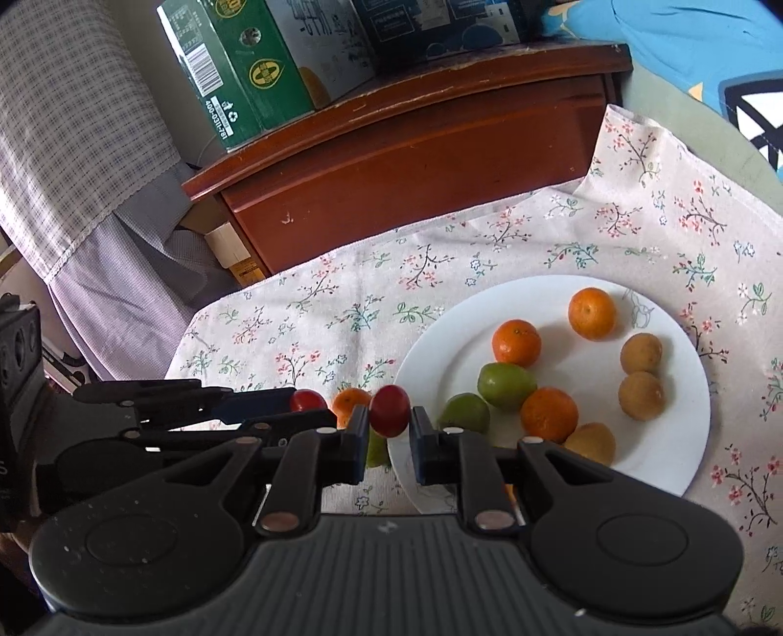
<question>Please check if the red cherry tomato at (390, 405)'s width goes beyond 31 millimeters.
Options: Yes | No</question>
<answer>No</answer>
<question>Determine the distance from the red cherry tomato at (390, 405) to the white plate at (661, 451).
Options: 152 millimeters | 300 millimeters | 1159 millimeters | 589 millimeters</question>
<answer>152 millimeters</answer>
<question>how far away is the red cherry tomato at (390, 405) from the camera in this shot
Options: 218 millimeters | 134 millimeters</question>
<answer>134 millimeters</answer>
